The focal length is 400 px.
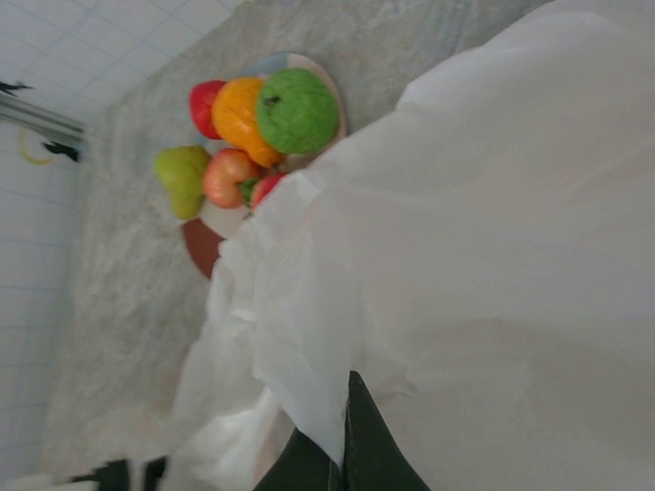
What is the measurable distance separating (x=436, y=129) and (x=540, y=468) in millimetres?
180

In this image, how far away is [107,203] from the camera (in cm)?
65.9

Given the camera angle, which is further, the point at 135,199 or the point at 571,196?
the point at 135,199

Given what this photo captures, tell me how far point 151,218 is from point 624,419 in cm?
54.7

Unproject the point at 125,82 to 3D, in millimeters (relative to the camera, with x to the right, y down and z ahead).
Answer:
(-345, -279, 687)

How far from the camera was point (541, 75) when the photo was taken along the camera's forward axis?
206 mm

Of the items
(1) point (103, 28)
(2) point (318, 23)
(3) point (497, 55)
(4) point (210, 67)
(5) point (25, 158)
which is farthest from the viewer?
(5) point (25, 158)

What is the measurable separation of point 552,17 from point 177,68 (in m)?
0.53

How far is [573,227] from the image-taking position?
0.656 feet

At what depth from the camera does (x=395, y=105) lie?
13.13 inches

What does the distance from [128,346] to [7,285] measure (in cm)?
34.3

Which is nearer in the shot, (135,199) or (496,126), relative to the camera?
(496,126)

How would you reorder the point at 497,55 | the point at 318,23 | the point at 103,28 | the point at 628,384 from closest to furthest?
the point at 628,384 < the point at 497,55 < the point at 318,23 < the point at 103,28

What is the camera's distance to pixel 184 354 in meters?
0.46

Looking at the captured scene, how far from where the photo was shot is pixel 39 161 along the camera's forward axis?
2.544 ft

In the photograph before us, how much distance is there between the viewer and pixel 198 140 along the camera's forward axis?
0.51 metres

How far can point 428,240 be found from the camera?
21.3 cm

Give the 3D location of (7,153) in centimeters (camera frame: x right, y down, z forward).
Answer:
(-58.8, -16.9, 73.8)

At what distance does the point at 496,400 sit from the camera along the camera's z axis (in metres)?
0.20

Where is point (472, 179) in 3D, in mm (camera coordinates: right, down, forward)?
(78, -36, 215)

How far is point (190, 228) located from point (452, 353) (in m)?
0.36

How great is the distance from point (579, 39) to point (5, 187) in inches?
34.85
